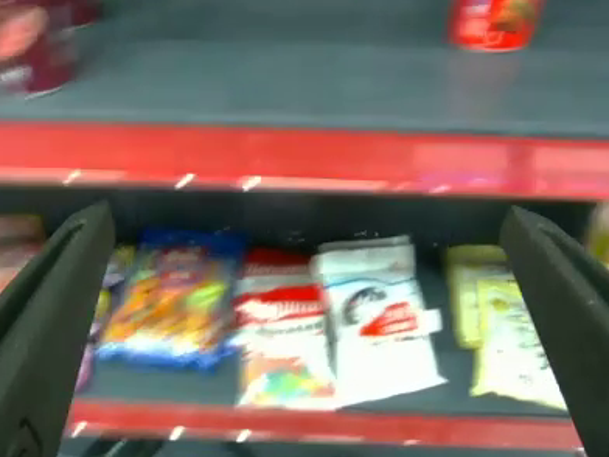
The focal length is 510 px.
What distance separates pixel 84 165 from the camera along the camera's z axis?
366 millimetres

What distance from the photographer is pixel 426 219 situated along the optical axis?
0.831 m

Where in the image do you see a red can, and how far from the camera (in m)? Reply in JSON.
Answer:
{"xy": [497, 0], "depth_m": 0.442}

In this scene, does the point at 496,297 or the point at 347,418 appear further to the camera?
the point at 496,297

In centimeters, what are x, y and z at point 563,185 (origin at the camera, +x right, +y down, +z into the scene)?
(18.1, -3.0, 36.8)

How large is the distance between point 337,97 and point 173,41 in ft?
0.601

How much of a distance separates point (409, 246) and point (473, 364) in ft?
0.625

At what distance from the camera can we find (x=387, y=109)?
37.7 centimetres

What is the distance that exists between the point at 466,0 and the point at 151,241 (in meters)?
0.563

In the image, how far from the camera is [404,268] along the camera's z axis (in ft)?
2.526

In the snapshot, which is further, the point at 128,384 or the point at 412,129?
the point at 128,384

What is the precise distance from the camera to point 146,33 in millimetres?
483

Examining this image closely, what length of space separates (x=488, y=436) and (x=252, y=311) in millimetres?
353

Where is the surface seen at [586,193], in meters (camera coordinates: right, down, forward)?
(0.197, -0.024, 0.370)

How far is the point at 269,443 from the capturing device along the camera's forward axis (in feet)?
3.320

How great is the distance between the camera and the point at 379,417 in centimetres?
66.0

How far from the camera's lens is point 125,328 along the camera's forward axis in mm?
686

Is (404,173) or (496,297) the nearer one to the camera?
(404,173)
